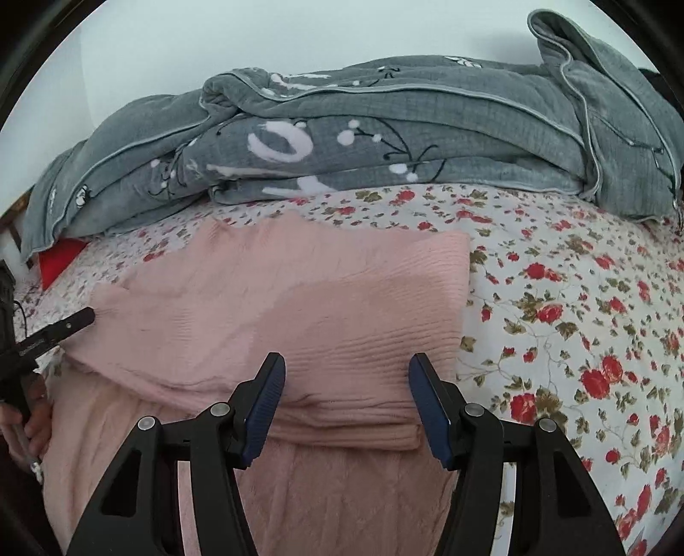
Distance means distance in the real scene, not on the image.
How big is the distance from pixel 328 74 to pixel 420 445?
54.5cm

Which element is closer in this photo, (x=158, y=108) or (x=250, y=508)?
(x=250, y=508)

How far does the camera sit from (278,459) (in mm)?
101

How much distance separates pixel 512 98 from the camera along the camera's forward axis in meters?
0.218

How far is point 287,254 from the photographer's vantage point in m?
0.234

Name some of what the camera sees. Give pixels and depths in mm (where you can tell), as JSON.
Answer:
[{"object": "red pillow", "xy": [60, 261]}, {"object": "bunched grey quilt", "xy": [428, 128], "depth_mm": 274}, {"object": "pink ribbed knit garment", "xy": [299, 291], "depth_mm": 188}]

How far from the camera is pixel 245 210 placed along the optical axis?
352 millimetres

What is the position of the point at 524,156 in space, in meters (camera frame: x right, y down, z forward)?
(0.247, -0.188, 0.270)

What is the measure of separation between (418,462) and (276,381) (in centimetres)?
6.9

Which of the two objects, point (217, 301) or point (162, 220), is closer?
point (217, 301)

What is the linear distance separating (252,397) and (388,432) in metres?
0.058

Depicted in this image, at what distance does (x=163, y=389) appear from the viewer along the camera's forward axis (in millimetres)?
122

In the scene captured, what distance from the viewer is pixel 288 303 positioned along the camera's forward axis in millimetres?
175

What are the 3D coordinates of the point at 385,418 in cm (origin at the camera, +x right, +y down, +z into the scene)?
(1.6, 5.3, 10.0)

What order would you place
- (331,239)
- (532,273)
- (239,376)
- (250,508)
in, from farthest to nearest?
1. (331,239)
2. (532,273)
3. (239,376)
4. (250,508)

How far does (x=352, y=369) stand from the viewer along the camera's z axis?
0.395 ft

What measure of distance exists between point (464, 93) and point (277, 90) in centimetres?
31.7

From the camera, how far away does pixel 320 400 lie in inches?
4.29
